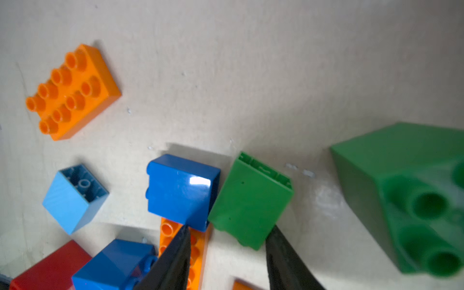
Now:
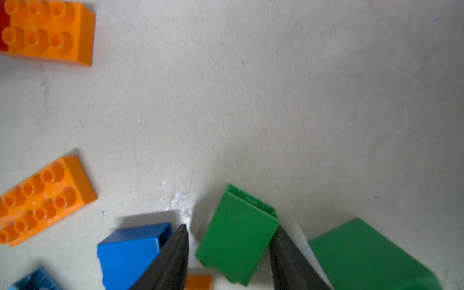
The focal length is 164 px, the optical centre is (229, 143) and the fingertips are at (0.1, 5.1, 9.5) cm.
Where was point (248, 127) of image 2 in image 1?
out of view
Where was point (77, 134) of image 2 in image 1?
[95, 22]
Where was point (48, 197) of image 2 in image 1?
[76, 87]
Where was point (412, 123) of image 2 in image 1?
out of view
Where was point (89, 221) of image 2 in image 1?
[117, 120]
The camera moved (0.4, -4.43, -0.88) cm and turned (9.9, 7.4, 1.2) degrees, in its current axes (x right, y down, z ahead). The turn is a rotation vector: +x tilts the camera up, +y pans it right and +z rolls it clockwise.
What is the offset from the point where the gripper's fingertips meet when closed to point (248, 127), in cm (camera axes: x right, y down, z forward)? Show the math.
Same point in image 1: out of view, so can't triangulate
Depth by eye: about 9.6 cm
Right of the camera = (x - centre x) * depth / focal length = (248 - 229) * 9.6 / 164 = 1.1 cm
Down from the camera = (y - centre y) * depth / focal length = (127 - 143) * 9.6 / 164 = -0.9 cm
From the fingertips = (right, down, depth) - fingertips = (1.1, -0.9, 9.6) - (0.1, 5.1, 9.5) = (1.0, -6.0, 0.1) cm
Is that point where the fingertips would close? no
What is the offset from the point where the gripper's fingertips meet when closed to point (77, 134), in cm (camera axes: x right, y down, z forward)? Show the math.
Same point in image 1: (95, 22)
Lens distortion: small
Corrected for the turn = (95, 22) rotated by (-9.9, -7.4, -1.2) degrees = (71, 53)
Shift in y = 53 - 134 = -81 px
Pixels from centre = 53 - 143 = -90 px
Depth = (focal length * move down - pixels from centre * move ahead) / shift = (164 * (-4.43) - (-90) * (-0.88)) / (-81) = (-726.52 - 79.2) / (-81) = -805.72 / (-81) = 9.9 cm
Right of the camera = (x - centre x) * depth / focal length = (77 - 229) * 9.9 / 164 = -9.2 cm
Down from the camera = (y - centre y) * depth / focal length = (134 - 143) * 9.9 / 164 = -0.5 cm
From the fingertips = (right, down, depth) - fingertips = (-9.2, -0.5, 9.9) - (0.1, 5.1, 9.5) = (-9.3, -5.6, 0.4) cm
Is that point where the fingertips would close? no
